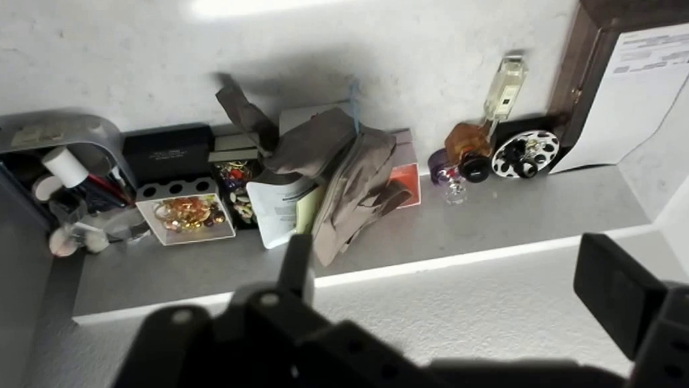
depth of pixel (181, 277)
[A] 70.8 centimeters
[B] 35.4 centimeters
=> [A]
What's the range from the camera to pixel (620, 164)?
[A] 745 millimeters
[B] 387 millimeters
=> [A]
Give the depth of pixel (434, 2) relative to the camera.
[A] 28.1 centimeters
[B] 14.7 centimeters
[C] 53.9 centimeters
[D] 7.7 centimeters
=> [C]
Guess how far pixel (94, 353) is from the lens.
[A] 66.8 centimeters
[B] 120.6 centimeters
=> [A]
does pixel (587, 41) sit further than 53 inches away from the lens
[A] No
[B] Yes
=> [A]
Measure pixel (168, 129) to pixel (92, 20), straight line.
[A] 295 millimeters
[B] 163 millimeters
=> [B]
